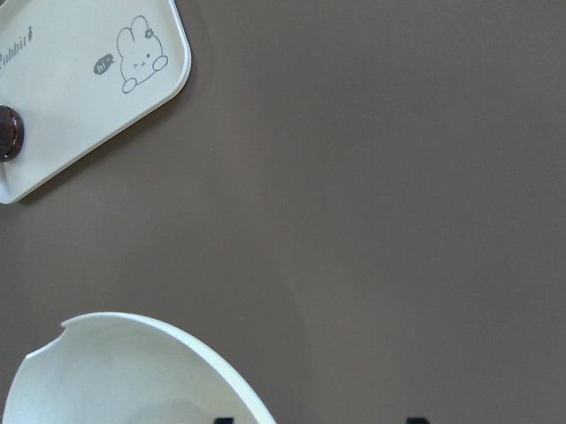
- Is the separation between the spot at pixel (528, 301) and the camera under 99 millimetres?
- No.
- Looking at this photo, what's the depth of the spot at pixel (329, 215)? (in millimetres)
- 295 millimetres.
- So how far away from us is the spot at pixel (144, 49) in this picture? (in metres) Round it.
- 0.37 metres.
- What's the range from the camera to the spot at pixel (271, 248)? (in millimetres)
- 315 millimetres.
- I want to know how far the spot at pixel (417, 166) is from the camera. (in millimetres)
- 268 millimetres.
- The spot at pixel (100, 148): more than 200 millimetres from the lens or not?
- Yes.
